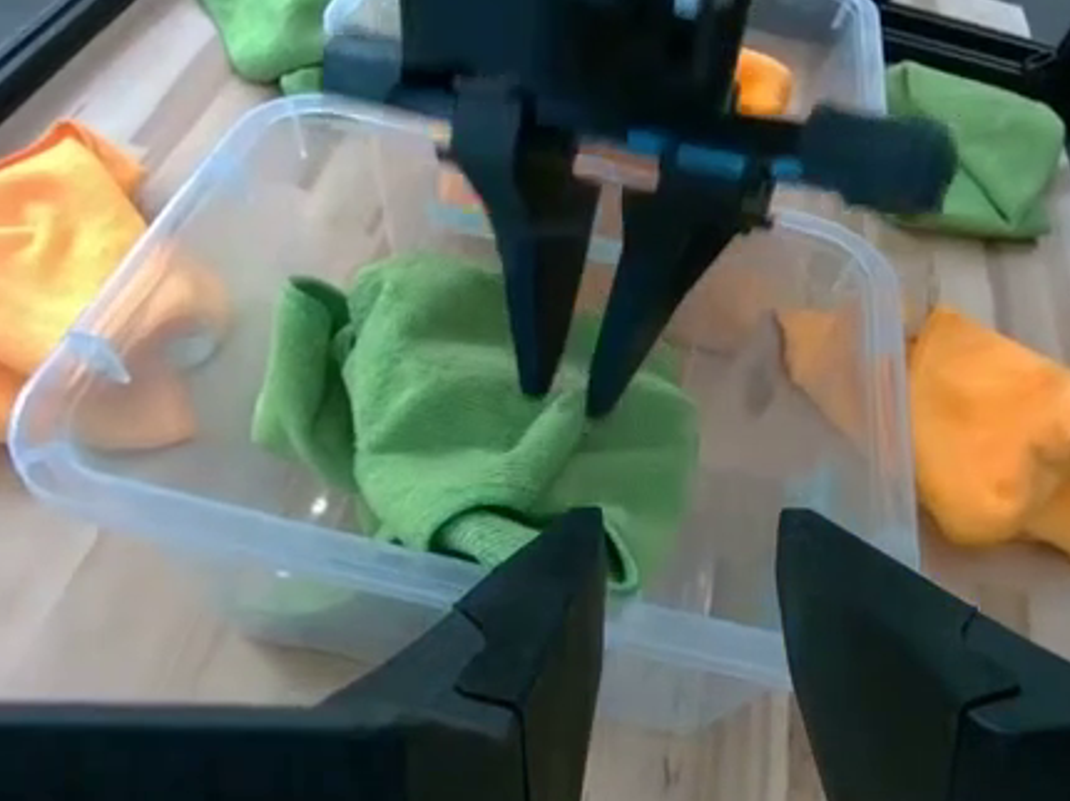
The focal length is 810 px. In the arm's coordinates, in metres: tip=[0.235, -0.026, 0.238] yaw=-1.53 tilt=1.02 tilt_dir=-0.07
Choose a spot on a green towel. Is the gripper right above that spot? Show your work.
Green towel: pixel (479, 429)
Spot straight below the gripper: below the image
Gap right in the image ~ -0.040 m
Gap up in the image ~ 0.111 m
Image right, in the arm's axes = (cos(yaw), sin(yaw)) = (cos(-1.53), sin(-1.53)) = (0.041, -0.999)
Image up, in the arm's axes = (-sin(yaw), cos(yaw)) = (0.999, 0.041)
Move = gap right * image right + gap up * image up = -0.040 * (0.041, -0.999) + 0.111 * (0.999, 0.041) = (0.109, 0.045) m
Goal = tip + move = (0.235, -0.026) + (0.109, 0.045) = (0.344, 0.019) m
Length of the move = sqrt(0.109**2 + 0.045**2) = 0.118 m
Lined up (within 0.02 m)? 0.118 >= 0.02, so no
